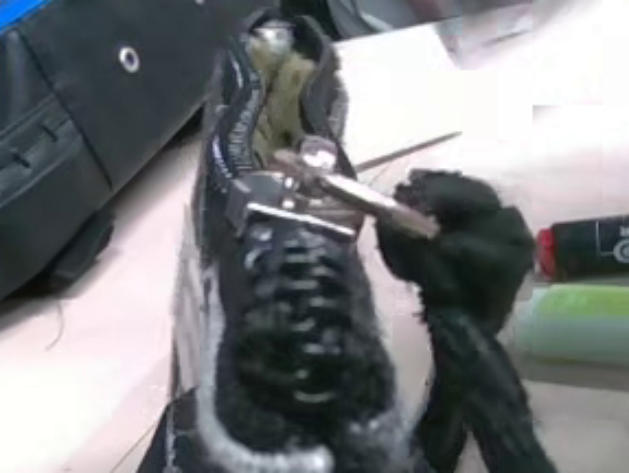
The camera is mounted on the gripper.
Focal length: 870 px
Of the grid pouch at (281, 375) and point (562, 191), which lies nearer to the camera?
The grid pouch at (281, 375)
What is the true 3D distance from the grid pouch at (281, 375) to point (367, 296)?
10 mm
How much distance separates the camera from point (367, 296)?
64 mm
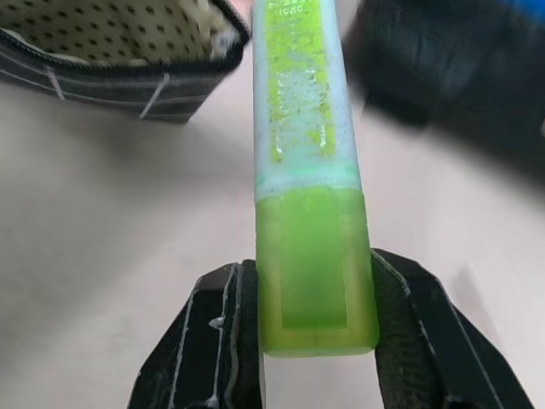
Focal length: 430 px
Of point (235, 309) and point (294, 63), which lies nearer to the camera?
Point (235, 309)
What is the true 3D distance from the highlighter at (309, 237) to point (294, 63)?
52 mm
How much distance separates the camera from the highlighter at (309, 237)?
89 mm
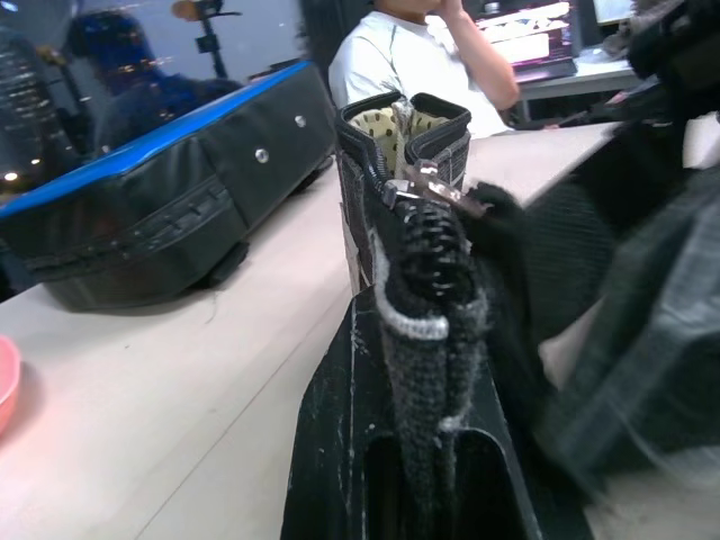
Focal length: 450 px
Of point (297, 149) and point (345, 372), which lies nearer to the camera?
Point (345, 372)
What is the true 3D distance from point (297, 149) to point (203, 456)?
368 mm
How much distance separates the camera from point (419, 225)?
62 mm
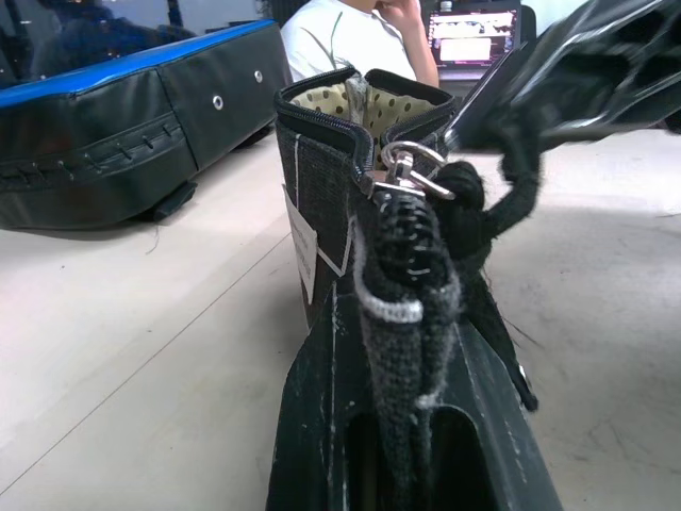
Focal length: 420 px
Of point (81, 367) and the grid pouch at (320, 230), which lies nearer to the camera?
The grid pouch at (320, 230)
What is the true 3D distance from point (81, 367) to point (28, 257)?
190 mm
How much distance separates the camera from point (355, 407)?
60 mm
